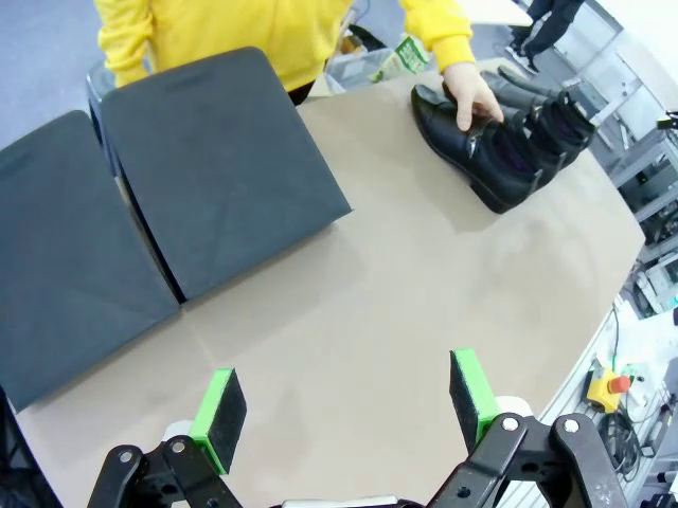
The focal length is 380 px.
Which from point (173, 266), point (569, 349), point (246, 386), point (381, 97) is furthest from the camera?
point (381, 97)

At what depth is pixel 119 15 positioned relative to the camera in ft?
1.254

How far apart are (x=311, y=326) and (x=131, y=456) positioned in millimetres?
360

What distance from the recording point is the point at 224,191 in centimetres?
38.4

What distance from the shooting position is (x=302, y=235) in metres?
0.413

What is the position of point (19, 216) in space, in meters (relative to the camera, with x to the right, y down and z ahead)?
(-0.321, -0.044, 0.284)

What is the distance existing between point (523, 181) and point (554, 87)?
324.2cm

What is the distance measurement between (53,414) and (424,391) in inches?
17.29

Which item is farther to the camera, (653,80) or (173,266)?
(653,80)

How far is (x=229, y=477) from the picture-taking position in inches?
13.76

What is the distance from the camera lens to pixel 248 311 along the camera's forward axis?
0.426 meters

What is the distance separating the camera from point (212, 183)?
0.380m

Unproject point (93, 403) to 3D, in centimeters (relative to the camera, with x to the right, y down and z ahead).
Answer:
(-26.7, 15.4, 33.2)

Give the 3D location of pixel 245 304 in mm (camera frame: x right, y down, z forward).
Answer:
(-111, 50, 428)

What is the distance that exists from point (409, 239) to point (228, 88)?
30.9cm

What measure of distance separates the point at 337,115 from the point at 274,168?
22.2 centimetres

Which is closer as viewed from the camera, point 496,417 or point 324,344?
point 496,417

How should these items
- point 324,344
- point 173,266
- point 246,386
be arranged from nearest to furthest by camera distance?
1. point 173,266
2. point 246,386
3. point 324,344

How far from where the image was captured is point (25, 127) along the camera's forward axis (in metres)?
1.248

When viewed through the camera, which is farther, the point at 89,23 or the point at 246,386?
the point at 89,23

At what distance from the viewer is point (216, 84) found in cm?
39.4

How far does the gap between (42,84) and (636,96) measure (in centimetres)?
479.2

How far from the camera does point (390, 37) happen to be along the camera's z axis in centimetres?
228.3
